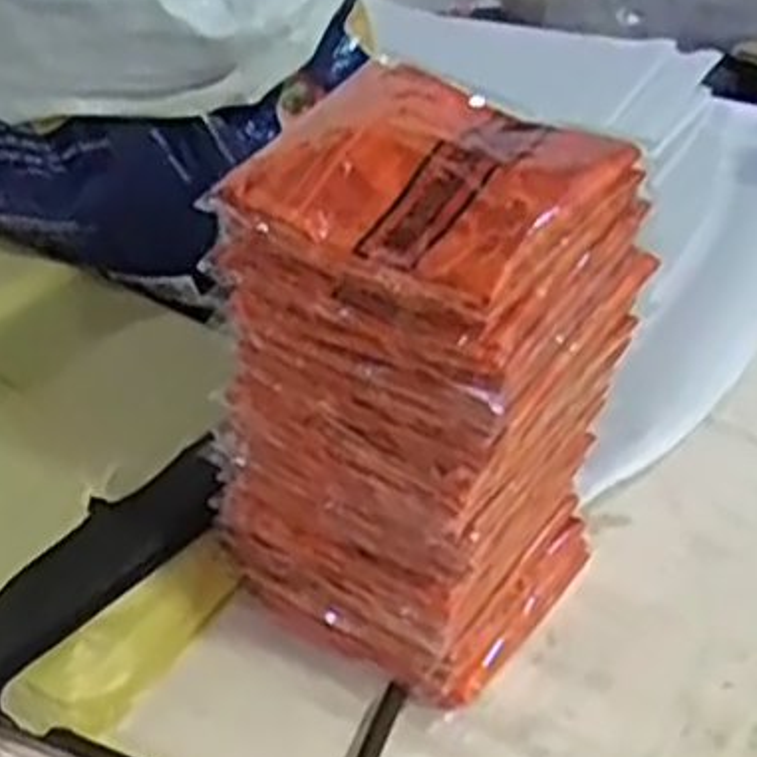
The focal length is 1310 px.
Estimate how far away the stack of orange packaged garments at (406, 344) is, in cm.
58.5
